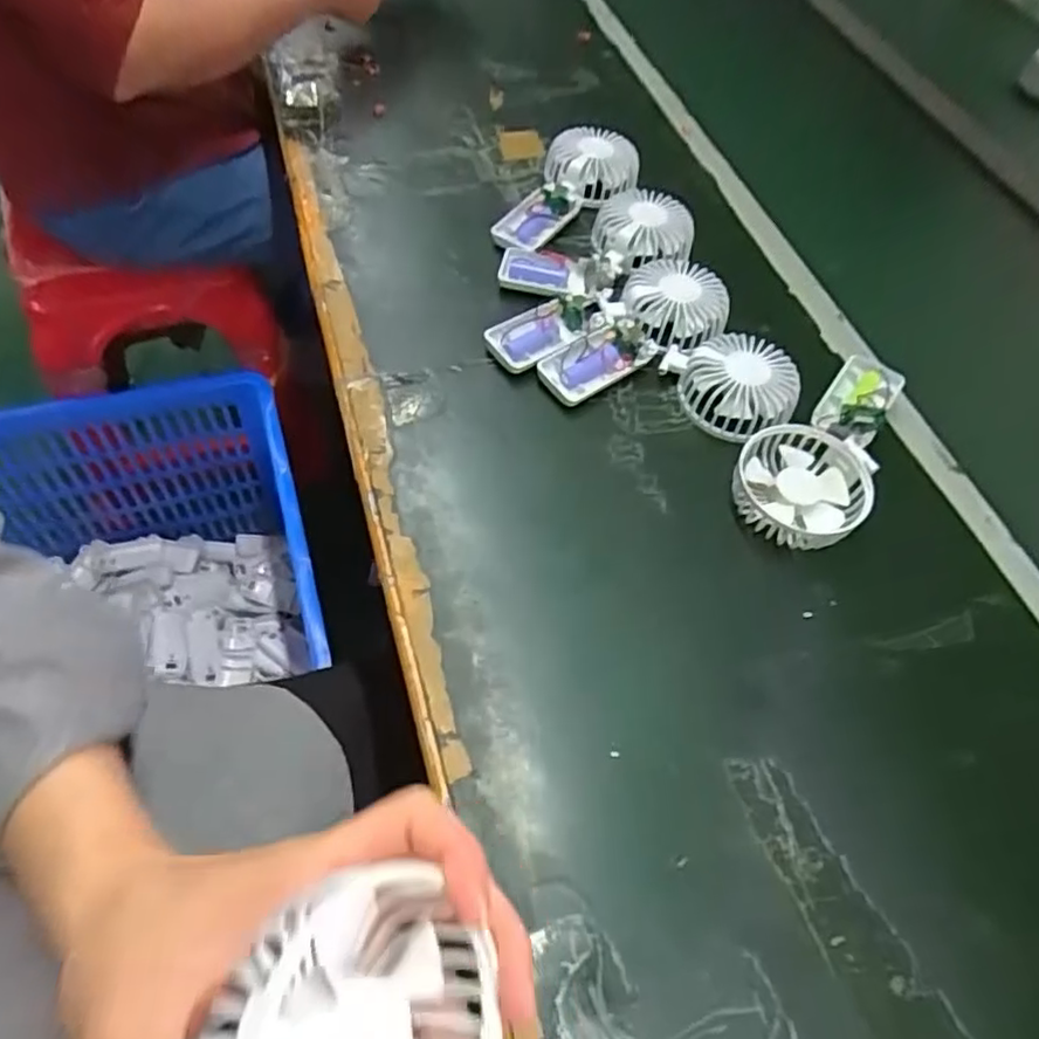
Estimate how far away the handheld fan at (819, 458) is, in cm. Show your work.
Endpoints: (854, 355), (804, 551)
Physical span ≈ 14.9 cm
Apparent span = √((854 − 804)² + (551 − 355)²) = 202 px
Focal length ≈ 730 px
Distance from the camera = focal length × physical span / apparent span = 730 × 14.9 / 202 = 53.8 cm
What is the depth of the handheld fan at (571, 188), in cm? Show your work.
Endpoints: (490, 234), (631, 142)
Physical span ≈ 15.5 cm
Apparent span = √((631 − 490)² + (234 − 142)²) = 168 px
Distance from the camera = focal length × physical span / apparent span = 730 × 15.5 / 168 = 67.4 cm
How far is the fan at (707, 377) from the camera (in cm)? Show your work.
Endpoints: (541, 362), (791, 418)
Physical span ≈ 19.7 cm
Apparent span = √((791 − 541)² + (418 − 362)²) = 256 px
Distance from the camera = focal length × physical span / apparent span = 730 × 19.7 / 256 = 56.2 cm
